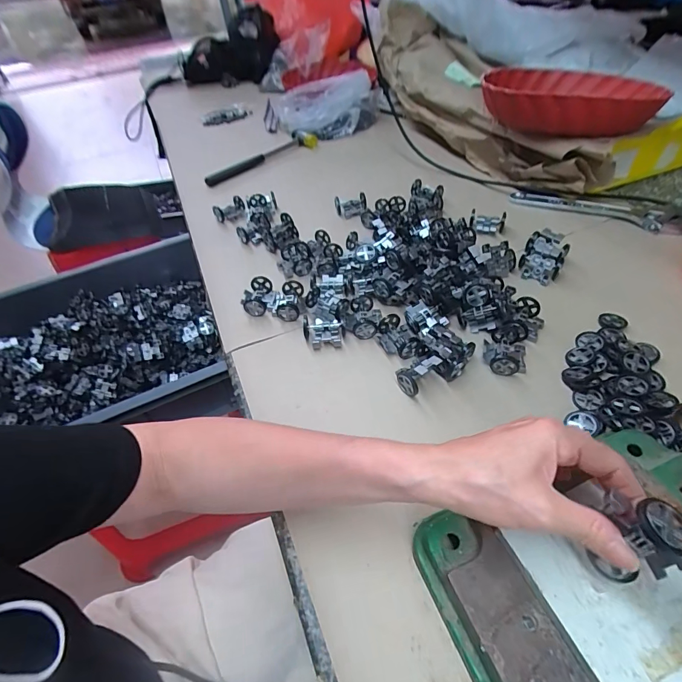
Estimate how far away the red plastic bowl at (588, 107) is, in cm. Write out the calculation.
Edges: (480, 84), (670, 98)
Real size ≈ 27.7 cm
Size in the image = √((670 − 480)² + (98 − 84)²) = 191 px
Focal length ≈ 400 px
Depth = focal length × real size ÷ size in the image = 400 × 27.7 ÷ 191 = 58.0 cm
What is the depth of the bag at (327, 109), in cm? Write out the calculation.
Edges: (264, 125), (377, 96)
Real size ≈ 26.7 cm
Size in the image = √((377 − 264)² + (125 − 96)²) = 117 px
Depth = focal length × real size ÷ size in the image = 400 × 26.7 ÷ 117 = 91.3 cm
